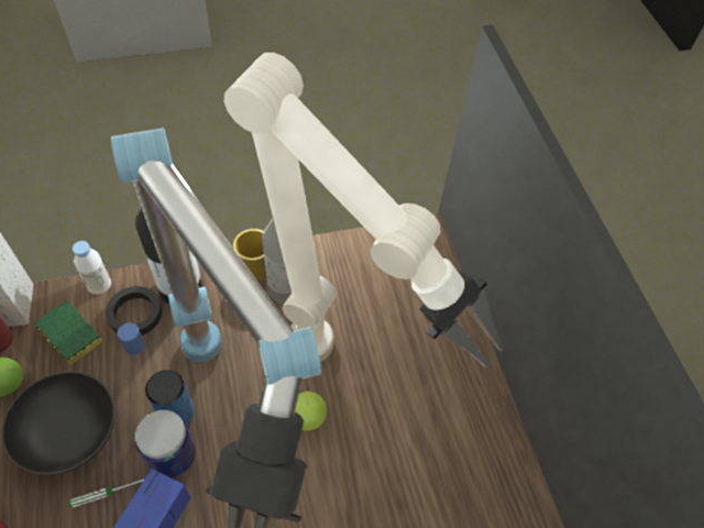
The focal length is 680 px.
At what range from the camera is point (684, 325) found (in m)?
2.18

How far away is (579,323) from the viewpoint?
100.7cm

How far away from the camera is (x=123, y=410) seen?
1.28 metres

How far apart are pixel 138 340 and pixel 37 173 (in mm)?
1385

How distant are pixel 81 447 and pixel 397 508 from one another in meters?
0.58

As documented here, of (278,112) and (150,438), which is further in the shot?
(150,438)

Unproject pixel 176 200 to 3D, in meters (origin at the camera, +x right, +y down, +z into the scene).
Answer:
(-0.216, -0.078, 0.842)

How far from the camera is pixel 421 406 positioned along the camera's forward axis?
1.31 m

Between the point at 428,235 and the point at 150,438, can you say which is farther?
the point at 150,438

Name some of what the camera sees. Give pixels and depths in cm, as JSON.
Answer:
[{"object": "cylinder", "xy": [131, 339], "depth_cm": 129.5}, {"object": "can", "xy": [169, 394], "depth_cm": 117.1}, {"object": "box", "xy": [1, 278], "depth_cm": 125.8}]

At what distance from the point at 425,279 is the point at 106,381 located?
714 mm

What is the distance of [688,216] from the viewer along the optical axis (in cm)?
243.6

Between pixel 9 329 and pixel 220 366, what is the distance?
0.42m

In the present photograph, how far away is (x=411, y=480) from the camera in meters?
1.23

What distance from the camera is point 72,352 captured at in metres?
1.31

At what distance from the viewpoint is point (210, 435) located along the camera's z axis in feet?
4.13

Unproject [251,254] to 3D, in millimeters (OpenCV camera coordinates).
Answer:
(-215, -20, 1458)

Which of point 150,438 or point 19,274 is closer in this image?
point 150,438
